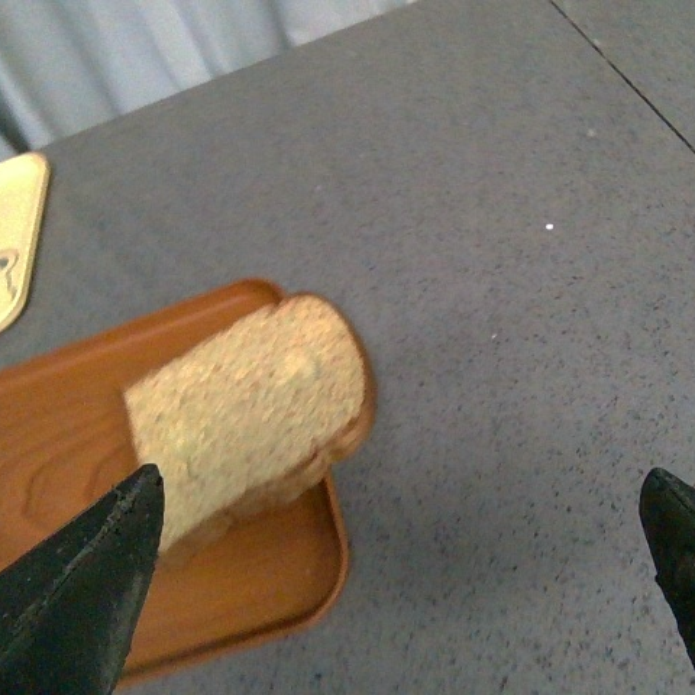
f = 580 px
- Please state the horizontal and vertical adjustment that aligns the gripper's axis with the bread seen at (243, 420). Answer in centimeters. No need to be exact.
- Go 7 centimeters left and 12 centimeters down.
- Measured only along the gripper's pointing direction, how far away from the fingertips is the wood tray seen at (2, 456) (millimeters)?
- Roughly 212 millimeters ahead of the tips.
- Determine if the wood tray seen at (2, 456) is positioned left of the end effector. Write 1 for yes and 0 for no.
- 1
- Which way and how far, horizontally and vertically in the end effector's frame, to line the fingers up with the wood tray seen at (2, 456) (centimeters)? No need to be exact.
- You'd move 24 centimeters left and 17 centimeters down.
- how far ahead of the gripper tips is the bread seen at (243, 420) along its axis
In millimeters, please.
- 174 millimeters from the fingertips.
